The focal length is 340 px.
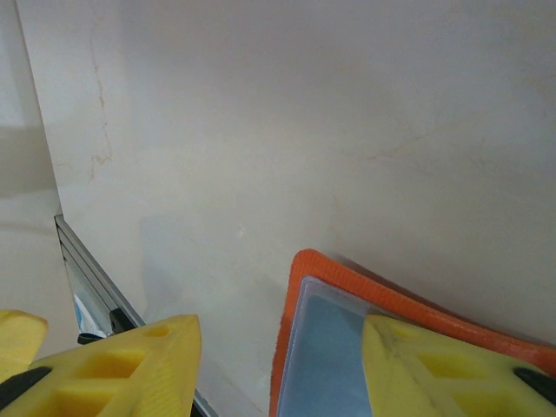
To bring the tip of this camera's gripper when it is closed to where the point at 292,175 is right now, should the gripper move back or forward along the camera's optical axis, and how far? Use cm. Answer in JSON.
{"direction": "forward", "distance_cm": 3.4}

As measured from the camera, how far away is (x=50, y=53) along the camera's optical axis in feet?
1.011

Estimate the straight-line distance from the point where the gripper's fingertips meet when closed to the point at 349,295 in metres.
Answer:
0.023

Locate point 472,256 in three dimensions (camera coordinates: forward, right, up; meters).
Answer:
(0.089, 0.051, -0.013)

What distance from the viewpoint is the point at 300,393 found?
0.122 meters

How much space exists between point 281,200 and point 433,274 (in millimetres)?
62

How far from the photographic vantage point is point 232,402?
0.730ft

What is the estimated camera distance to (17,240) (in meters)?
0.475

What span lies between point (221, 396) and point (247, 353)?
70 mm

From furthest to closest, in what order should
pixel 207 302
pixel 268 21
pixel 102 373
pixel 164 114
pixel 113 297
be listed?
pixel 113 297 > pixel 207 302 > pixel 164 114 > pixel 268 21 > pixel 102 373

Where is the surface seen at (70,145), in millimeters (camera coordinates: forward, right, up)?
(339, -206, 63)

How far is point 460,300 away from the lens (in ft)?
0.308

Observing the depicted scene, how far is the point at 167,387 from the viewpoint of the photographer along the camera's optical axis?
0.227 feet

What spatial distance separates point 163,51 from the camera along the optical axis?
17.0cm

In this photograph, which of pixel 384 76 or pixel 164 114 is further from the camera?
pixel 164 114

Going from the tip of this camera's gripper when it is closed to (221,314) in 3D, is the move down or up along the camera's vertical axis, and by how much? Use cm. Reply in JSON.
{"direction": "down", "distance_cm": 2.8}

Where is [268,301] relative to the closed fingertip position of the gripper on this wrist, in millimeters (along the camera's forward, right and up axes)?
(67, -5, -10)

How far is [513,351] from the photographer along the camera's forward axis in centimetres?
8.1

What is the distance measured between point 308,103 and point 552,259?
7.9 centimetres

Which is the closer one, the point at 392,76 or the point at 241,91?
the point at 392,76

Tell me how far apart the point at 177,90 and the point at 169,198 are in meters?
0.067

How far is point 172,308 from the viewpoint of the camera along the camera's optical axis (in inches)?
10.04

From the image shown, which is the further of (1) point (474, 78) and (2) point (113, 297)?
(2) point (113, 297)

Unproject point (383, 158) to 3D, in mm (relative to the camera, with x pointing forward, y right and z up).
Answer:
(99, 31, 15)

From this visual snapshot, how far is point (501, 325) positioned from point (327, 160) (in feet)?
0.221

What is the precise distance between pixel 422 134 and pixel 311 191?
4.5cm

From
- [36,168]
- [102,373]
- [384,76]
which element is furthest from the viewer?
[36,168]
